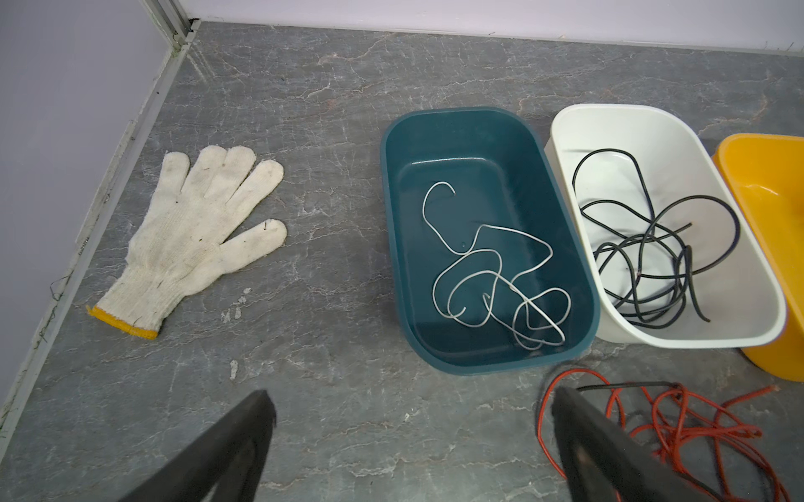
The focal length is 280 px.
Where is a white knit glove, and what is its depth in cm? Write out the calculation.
Pixel: (196, 234)
Edges: (171, 313), (248, 148)
Apparent size = √((248 − 171)² + (313 − 148)²) = 182 px
Real size ≈ 19.0 cm
Distance = focal length × real size / apparent size = 280 × 19.0 / 182 = 29.2 cm
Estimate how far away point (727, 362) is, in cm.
27.9
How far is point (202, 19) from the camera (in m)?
0.460
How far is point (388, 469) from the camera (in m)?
0.233
